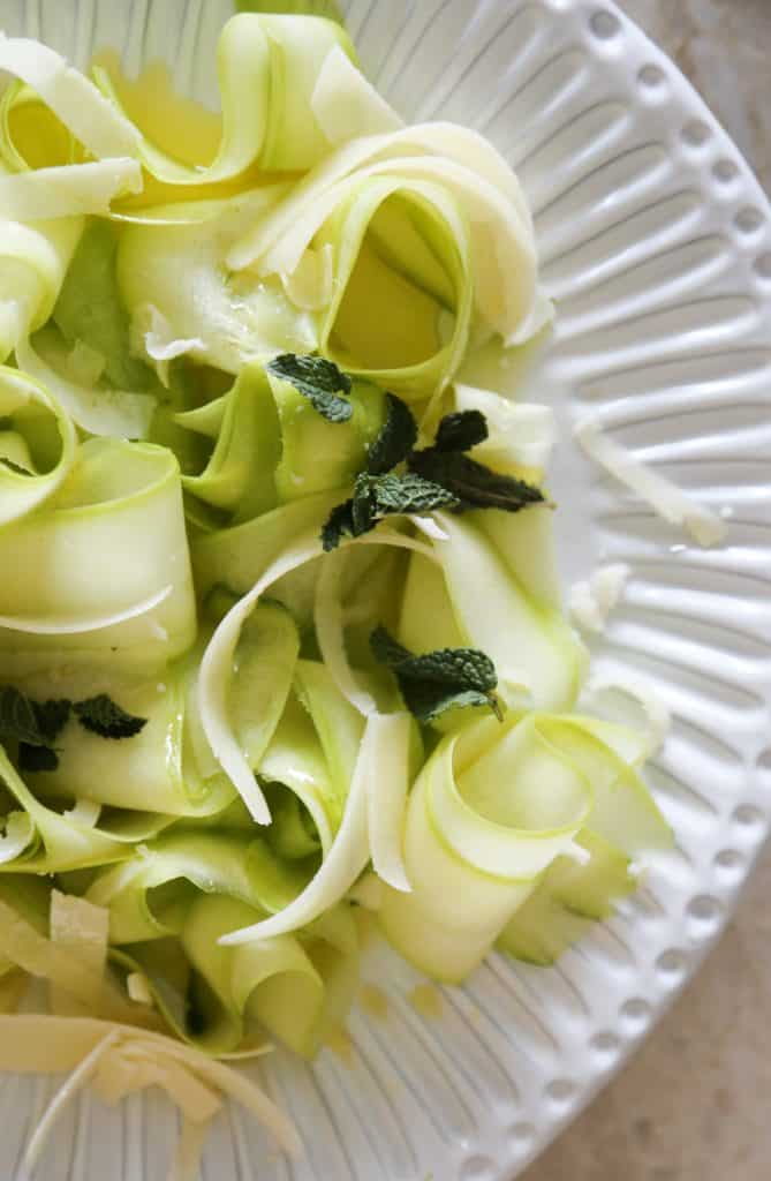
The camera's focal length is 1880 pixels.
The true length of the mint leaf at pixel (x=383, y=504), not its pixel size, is 24 mm.
